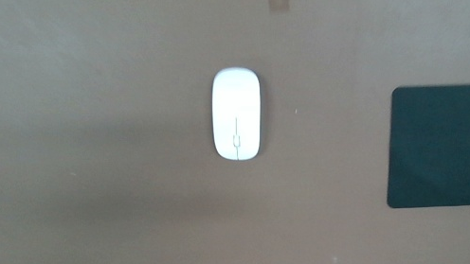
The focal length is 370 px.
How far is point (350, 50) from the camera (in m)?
0.442
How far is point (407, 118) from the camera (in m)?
0.467
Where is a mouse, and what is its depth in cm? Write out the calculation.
Position in the image: (236, 86)
Opposite edges: (236, 67), (236, 160)
Apparent size = 160 - 67 = 93 px
True size ≈ 11.5 cm
Depth = focal length · true size / apparent size = 370 · 11.5 / 93 = 45.8 cm
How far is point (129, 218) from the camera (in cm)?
50.6
